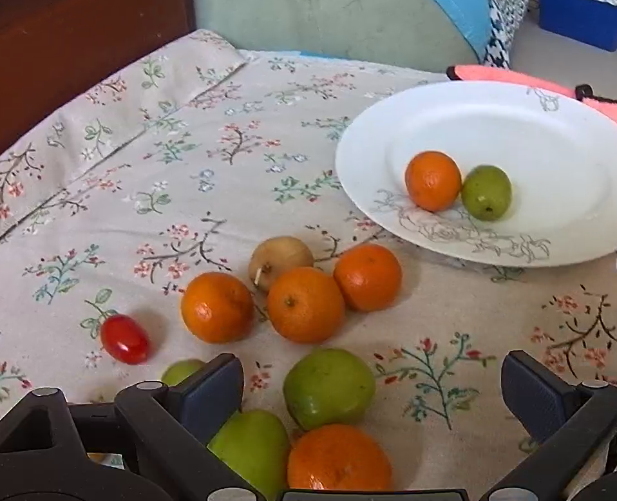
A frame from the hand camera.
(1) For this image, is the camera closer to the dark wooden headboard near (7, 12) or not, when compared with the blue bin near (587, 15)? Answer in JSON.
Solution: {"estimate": true}
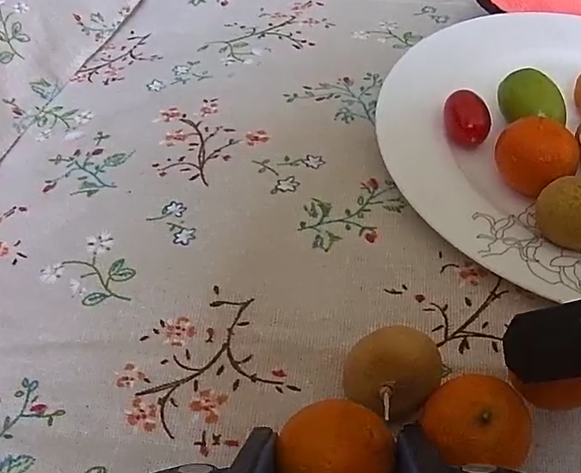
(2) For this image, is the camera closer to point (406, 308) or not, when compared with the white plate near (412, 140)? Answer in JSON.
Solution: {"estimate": true}
